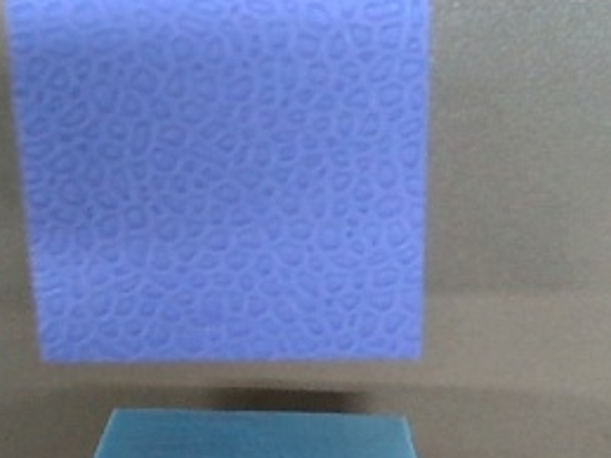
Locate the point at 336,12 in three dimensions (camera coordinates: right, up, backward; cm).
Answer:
(0.4, 3.0, -13.2)

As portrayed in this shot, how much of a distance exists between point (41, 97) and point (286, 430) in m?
0.075

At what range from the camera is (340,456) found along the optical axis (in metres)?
0.159

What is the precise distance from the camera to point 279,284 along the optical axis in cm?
14.2

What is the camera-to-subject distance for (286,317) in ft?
0.469

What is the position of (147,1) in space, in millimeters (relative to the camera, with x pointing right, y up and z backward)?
(-22, 32, -133)

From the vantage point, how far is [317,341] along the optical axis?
0.143 m

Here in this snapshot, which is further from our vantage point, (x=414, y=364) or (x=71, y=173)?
(x=414, y=364)

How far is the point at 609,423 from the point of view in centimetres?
20.8

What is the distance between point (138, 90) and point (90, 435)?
106 mm

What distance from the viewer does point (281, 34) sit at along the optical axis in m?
0.133

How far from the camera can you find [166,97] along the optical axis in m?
0.136

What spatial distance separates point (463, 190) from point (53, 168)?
9.3 cm

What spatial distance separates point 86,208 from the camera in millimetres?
140

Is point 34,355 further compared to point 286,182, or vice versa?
point 34,355

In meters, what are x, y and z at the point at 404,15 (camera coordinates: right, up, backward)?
(0.014, 0.030, -0.131)

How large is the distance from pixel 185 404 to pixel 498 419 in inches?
2.88

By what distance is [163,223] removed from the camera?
14.0 centimetres

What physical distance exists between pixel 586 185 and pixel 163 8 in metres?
0.104

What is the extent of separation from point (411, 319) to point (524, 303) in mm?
69

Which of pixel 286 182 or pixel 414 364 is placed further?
pixel 414 364
